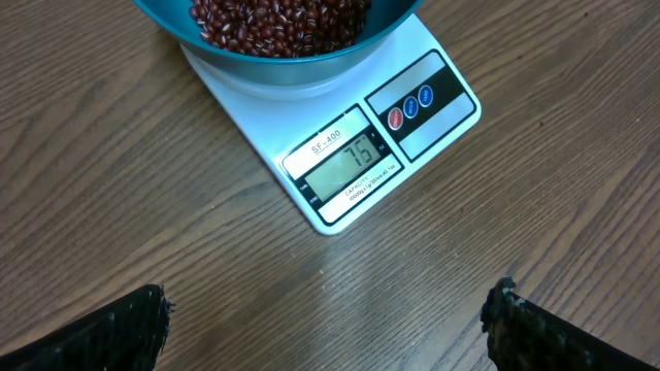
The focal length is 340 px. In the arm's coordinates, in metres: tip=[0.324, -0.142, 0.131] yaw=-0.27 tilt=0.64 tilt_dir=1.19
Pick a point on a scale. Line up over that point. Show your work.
Scale: at (344, 133)
Spot straight below the gripper: (312, 270)
Offset right in the image ≈ 0.019 m
Offset up in the image ≈ 0.091 m
Image right, in the arm's axes = (cos(yaw), sin(yaw)) = (cos(-0.27), sin(-0.27)) = (0.964, -0.267)
Image up, in the arm's axes = (-sin(yaw), cos(yaw)) = (0.267, 0.964)
Move = offset right × image right + offset up × image up = 0.019 × (0.964, -0.267) + 0.091 × (0.267, 0.964) = (0.043, 0.083) m
Target = tip + move = (0.324, -0.142) + (0.043, 0.083) = (0.367, -0.059) m
Distance to move = √(0.043² + 0.083²) = 0.093 m
Already lined up (within 0.02 m)? 0.093 ≥ 0.02, so no
